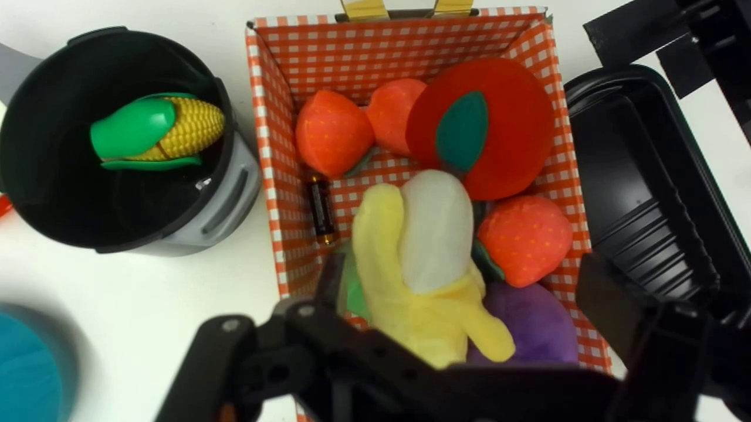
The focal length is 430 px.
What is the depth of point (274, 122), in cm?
22.9
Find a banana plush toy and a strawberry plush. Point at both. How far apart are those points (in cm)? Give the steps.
Banana plush toy: at (423, 286), depth ~ 19.7 cm
Strawberry plush: at (525, 235), depth ~ 23.5 cm
Offset in the image plane ~ 6.3 cm
Depth offset = 23.5 - 19.7 = 3.8 cm
Distance = sqrt(offset in the image plane**2 + depth offset**2) = sqrt(6.3**2 + 3.8**2) = 7.4 cm
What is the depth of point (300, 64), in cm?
25.5
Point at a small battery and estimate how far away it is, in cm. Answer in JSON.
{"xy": [317, 183], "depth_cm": 29.8}
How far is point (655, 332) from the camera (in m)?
0.10
